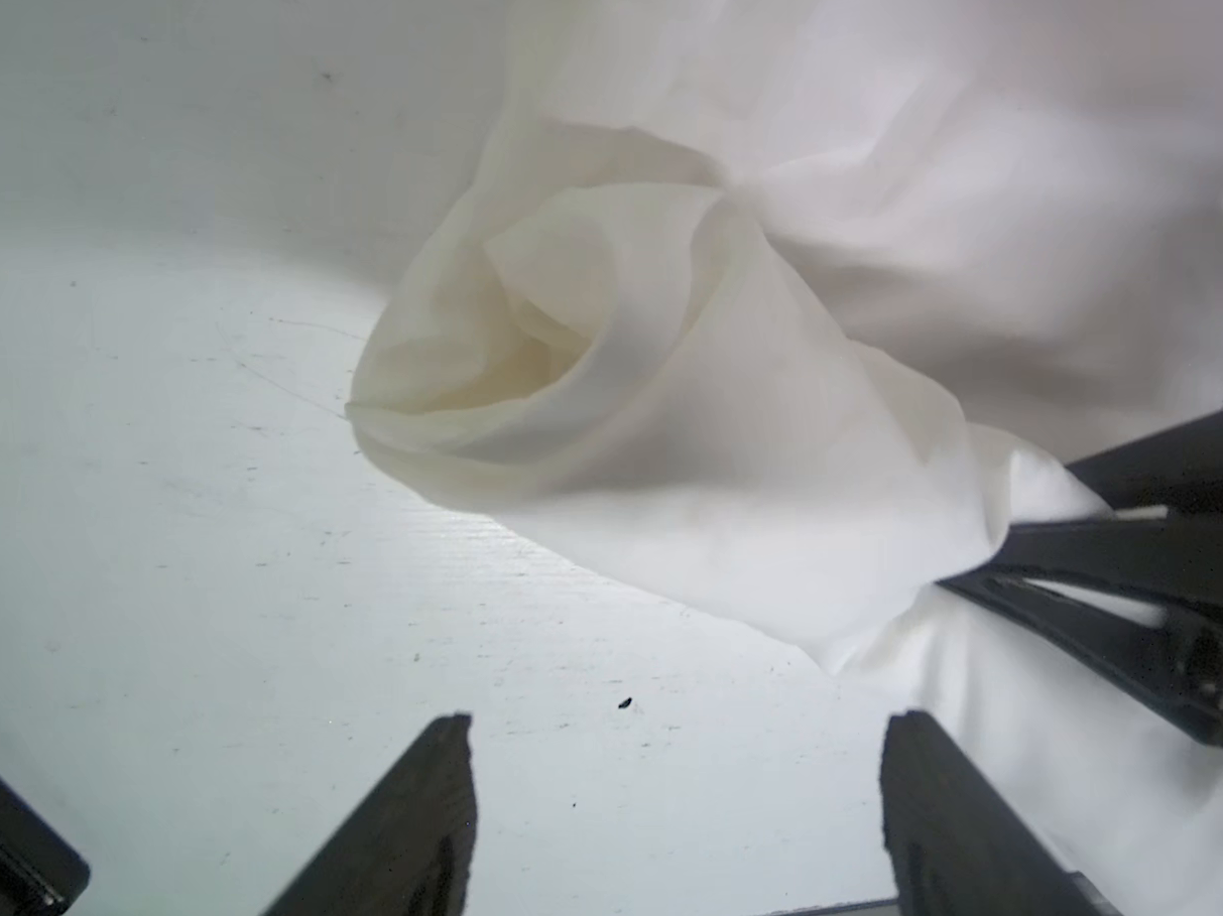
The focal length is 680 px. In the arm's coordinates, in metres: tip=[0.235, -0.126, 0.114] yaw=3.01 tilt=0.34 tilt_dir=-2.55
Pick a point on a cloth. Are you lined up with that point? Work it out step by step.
Cloth: pixel (924, 23)
Spot straight below the gripper: (595, 459)
Gap right in the picture ≈ 0.090 m
Gap up in the picture ≈ 0.110 m
Picture right, in the arm's axes = (cos(yaw), sin(yaw)) = (cos(3.01), sin(3.01)) = (-0.991, 0.131)
Picture up, in the arm's axes = (-sin(yaw), cos(yaw)) = (-0.131, -0.991)
Move = gap right × picture right + gap up × picture up = 0.090 × (-0.991, 0.131) + 0.110 × (-0.131, -0.991) = (-0.104, -0.097) m
Goal = tip + move = (0.235, -0.126) + (-0.104, -0.097) = (0.131, -0.223) m
Length of the move = √((-0.104)² + (-0.097)²) = 0.142 m
Lined up (within 0.02 m)? 0.142 ≥ 0.02, so no
